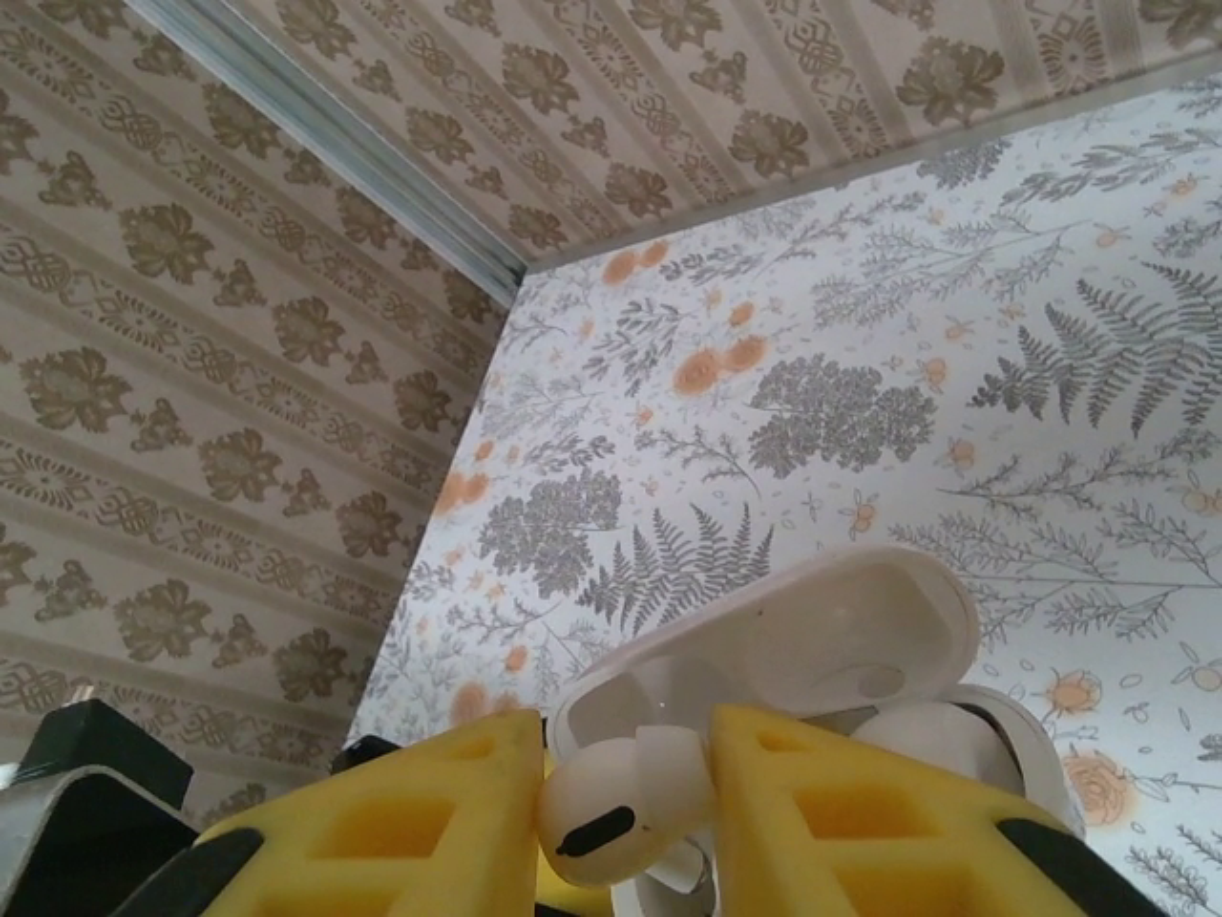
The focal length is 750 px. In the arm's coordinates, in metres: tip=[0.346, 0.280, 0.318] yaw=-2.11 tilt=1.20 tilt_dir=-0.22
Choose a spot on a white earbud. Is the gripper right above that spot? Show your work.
White earbud: at (617, 803)
Where the gripper would land: (626, 742)
Error right in the picture ≈ 0.002 m
Error up in the picture ≈ -0.008 m
Picture right, in the arm's axes = (cos(yaw), sin(yaw)) = (cos(-2.11), sin(-2.11)) = (-0.513, -0.858)
Picture up, in the arm's axes = (-sin(yaw), cos(yaw)) = (0.858, -0.513)
Move = error right * picture right + error up * picture up = 0.002 * (-0.513, -0.858) + (-0.008) * (0.858, -0.513) = (-0.008, 0.002) m
New position = tip + move = (0.346, 0.280) + (-0.008, 0.002) = (0.338, 0.282) m
Length of the move = sqrt((-0.008)^2 + 0.002^2) = 0.008 m
Lined up (within 0.02 m)? 0.008 < 0.02, so yes
